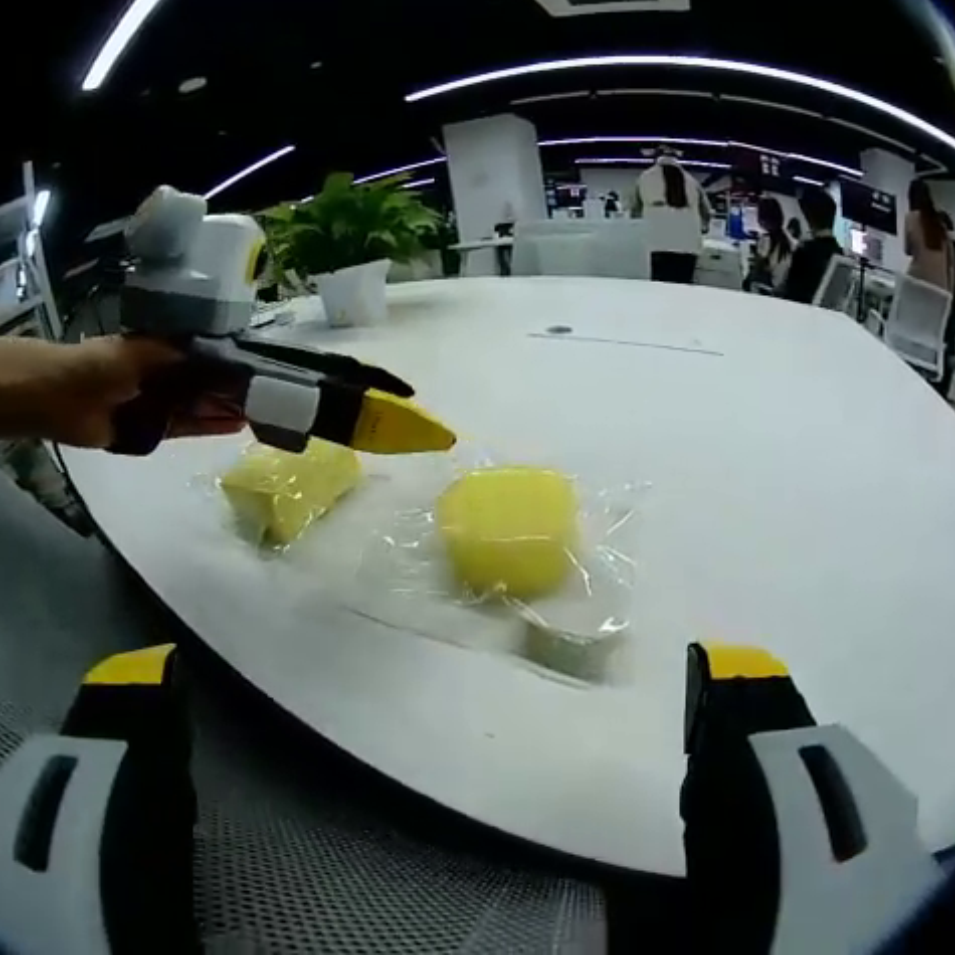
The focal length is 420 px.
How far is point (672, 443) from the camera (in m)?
0.308
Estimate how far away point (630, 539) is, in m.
0.233
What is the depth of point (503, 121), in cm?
381.2
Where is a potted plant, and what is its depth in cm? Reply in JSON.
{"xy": [338, 240], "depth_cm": 70.4}
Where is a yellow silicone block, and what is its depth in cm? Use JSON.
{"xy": [507, 521], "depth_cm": 21.2}
